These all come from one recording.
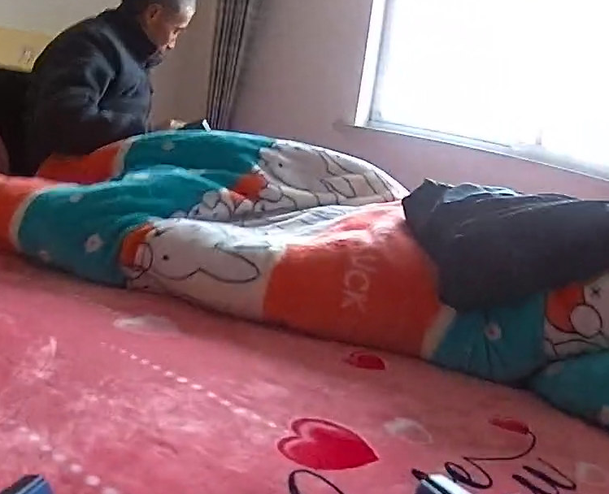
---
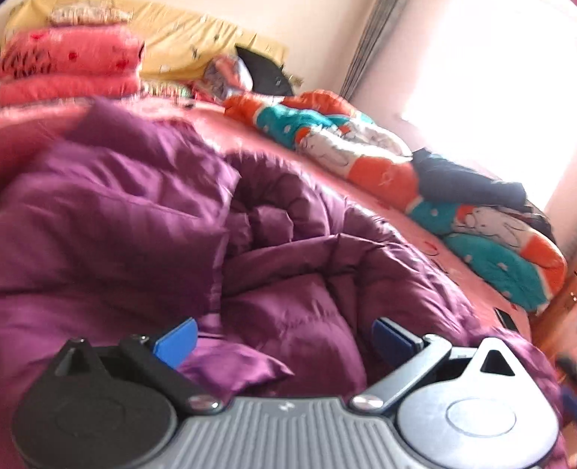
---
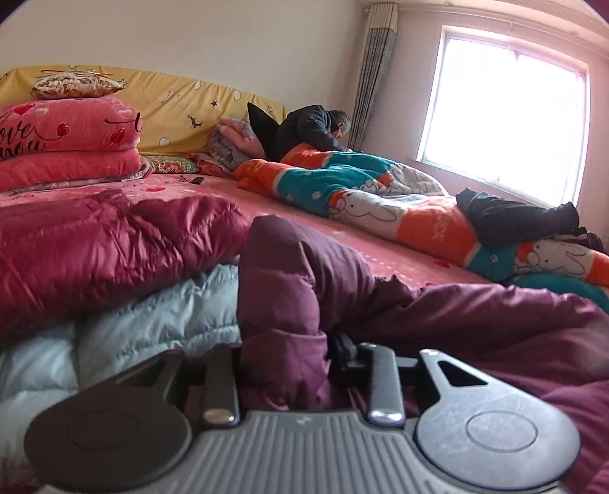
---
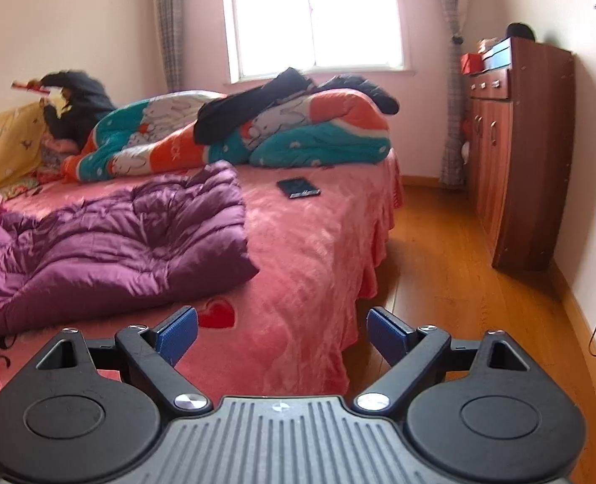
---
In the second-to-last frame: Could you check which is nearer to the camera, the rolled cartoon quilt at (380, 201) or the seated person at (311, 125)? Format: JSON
{"result": "rolled cartoon quilt"}
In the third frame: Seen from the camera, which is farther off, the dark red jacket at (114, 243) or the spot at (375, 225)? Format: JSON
{"result": "spot at (375, 225)"}
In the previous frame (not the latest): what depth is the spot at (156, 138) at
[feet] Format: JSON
{"result_ft": 3.8}
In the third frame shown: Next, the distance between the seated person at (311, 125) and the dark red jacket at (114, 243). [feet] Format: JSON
{"result_ft": 3.9}
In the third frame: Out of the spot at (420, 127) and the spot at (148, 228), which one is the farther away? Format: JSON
{"result": "spot at (420, 127)"}
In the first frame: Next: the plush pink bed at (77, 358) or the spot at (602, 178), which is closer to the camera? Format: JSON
{"result": "plush pink bed at (77, 358)"}
